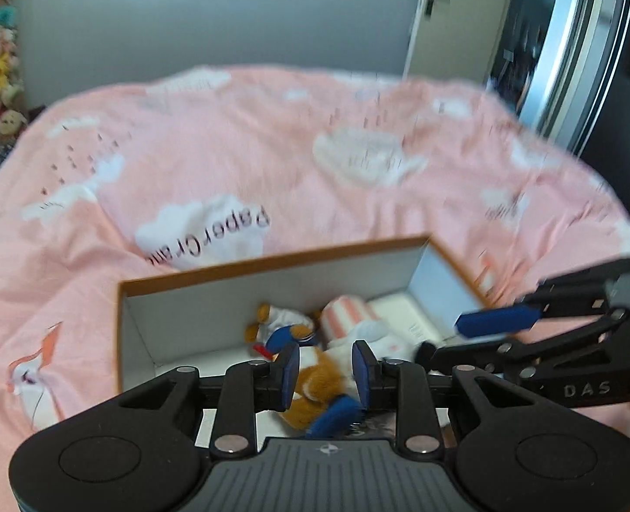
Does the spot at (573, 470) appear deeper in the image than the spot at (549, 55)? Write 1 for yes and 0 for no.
0
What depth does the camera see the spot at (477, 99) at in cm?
97.4 cm
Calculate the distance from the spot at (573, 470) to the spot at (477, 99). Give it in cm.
123.6 cm
